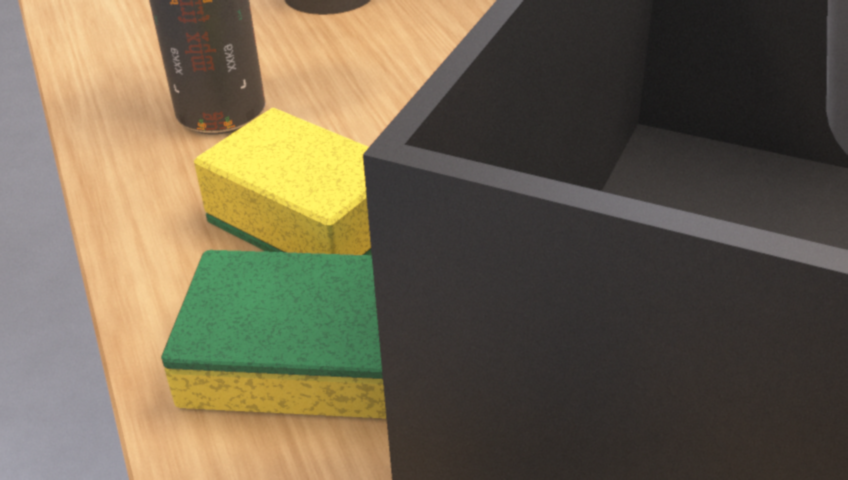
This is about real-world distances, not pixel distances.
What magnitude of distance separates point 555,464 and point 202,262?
0.205m

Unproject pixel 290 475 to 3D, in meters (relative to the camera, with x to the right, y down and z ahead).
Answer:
(-0.052, 0.092, 0.396)

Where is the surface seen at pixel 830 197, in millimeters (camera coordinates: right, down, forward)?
(206, -22, 513)

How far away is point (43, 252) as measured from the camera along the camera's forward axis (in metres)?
1.657

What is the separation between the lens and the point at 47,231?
1.699 m

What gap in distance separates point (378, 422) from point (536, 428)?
0.125 m

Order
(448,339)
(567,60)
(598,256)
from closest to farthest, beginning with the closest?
1. (598,256)
2. (448,339)
3. (567,60)

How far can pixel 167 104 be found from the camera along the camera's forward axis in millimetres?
610

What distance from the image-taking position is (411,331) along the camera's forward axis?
0.988 ft

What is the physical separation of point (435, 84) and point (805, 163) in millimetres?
315

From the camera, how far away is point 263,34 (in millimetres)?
673

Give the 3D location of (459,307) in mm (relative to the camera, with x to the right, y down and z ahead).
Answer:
(10, 19, 286)

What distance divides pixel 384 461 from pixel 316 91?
28.3cm

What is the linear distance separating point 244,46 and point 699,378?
1.209 feet

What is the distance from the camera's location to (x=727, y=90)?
534 mm

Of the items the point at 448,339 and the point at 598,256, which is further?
the point at 448,339

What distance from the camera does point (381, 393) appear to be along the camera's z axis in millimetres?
404

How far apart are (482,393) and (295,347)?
12.4 cm

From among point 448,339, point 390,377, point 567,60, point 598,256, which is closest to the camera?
point 598,256

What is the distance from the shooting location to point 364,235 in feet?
1.573

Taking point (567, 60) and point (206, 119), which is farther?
point (206, 119)

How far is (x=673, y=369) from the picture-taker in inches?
10.41

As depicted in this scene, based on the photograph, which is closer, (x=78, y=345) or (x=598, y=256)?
(x=598, y=256)
